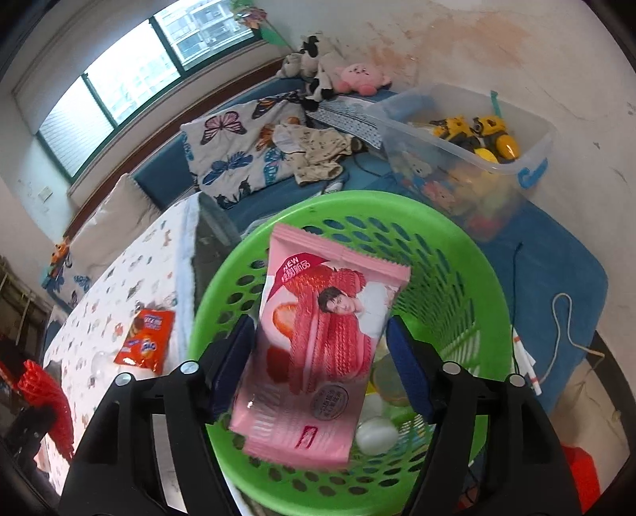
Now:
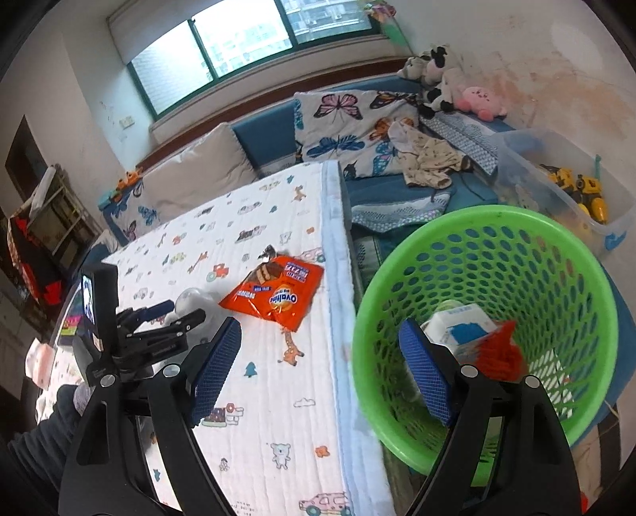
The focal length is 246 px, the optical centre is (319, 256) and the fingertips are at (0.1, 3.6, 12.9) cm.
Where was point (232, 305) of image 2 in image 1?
[120, 360]
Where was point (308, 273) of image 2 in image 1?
[162, 320]
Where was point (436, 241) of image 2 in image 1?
[254, 259]
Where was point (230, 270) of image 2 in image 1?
[124, 328]
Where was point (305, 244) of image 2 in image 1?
[166, 290]
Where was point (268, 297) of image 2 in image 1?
[139, 348]
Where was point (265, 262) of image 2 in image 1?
[135, 318]
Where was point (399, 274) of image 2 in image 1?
[221, 304]
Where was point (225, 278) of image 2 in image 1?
[121, 336]
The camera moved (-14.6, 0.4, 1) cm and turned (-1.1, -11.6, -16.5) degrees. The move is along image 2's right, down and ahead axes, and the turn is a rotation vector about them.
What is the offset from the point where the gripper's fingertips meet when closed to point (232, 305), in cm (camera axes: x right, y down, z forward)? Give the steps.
Same point in image 1: (120, 360)
Lens distortion: too large to triangulate
Depth by eye ≈ 28.0 cm
Right of the camera ≈ -10.5 cm
Down from the camera ≈ 6.0 cm
From the fingertips = (right, down, depth) − fingertips = (-10.5, 6.0, 28.0) − (0.1, 3.6, 12.9) = (-10.6, 2.4, 15.1) cm
If I closed now, would that point be between the fingertips? no
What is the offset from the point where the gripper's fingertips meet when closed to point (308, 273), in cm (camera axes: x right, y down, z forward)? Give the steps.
Same point in image 1: (162, 320)
Lens distortion: too large to triangulate
Depth by eye ≈ 28.5 cm
Right of the camera = (x − centre x) × depth ÷ focal length = (308 − 319) × 28.5 ÷ 246 = -1.3 cm
Down from the camera = (y − centre y) × depth ÷ focal length = (273 − 256) × 28.5 ÷ 246 = 2.0 cm
From the fingertips = (right, down, depth) − fingertips = (-1.3, 2.0, 28.5) − (0.1, 3.6, 12.9) = (-1.4, -1.6, 15.6) cm
If I closed now, would that point be between the fingertips? no
